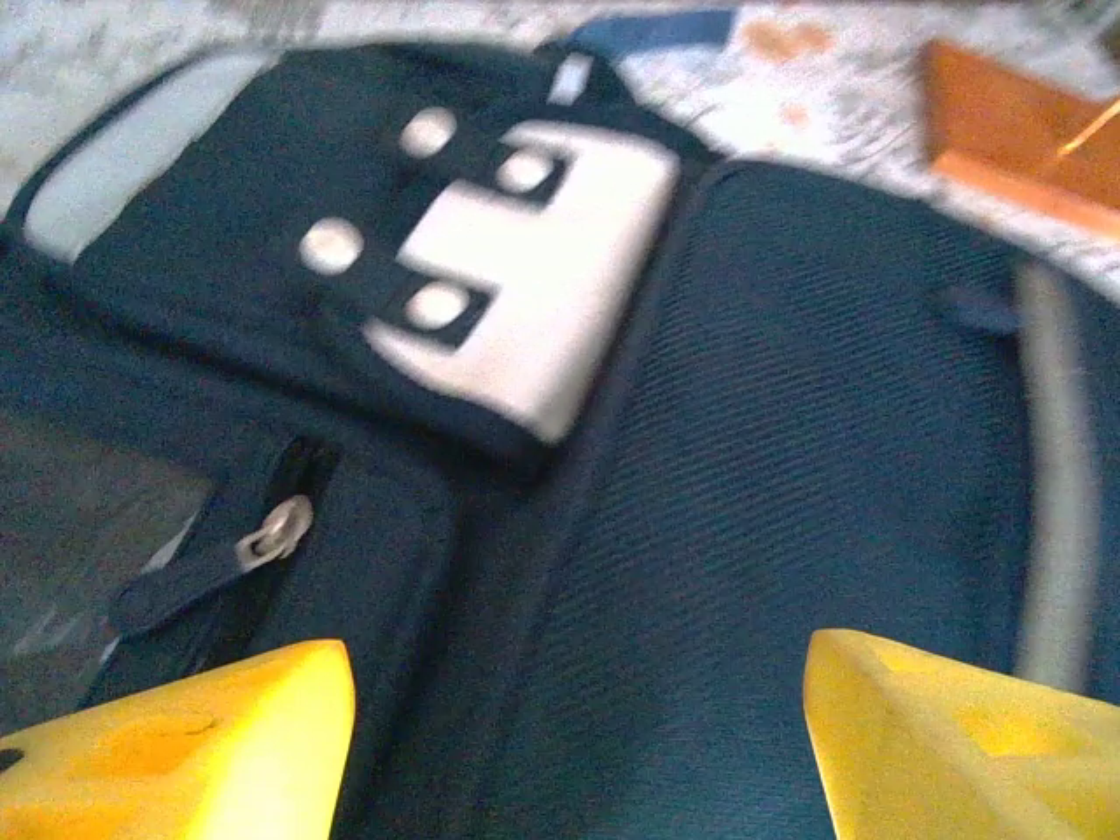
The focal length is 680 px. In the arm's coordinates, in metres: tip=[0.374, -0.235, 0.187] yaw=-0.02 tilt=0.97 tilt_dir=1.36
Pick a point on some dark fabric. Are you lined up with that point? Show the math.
Dark fabric: pixel (578, 753)
Spot straight below the gripper: (525, 699)
Offset right in the image ≈ 0.010 m
Offset up in the image ≈ -0.009 m
Image right, in the arm's axes = (cos(yaw), sin(yaw)) = (cos(-0.02), sin(-0.02)) = (1.000, -0.020)
Image up, in the arm's axes = (-sin(yaw), cos(yaw)) = (0.020, 1.000)
Move = offset right × image right + offset up × image up = 0.010 × (1.000, -0.020) + (-0.009) × (0.020, 1.000) = (0.010, -0.009) m
New position = tip + move = (0.374, -0.235) + (0.010, -0.009) = (0.384, -0.244) m
Length of the move = √(0.010² + (-0.009)²) = 0.013 m
Lined up (within 0.02 m)? 0.013 < 0.02, so yes
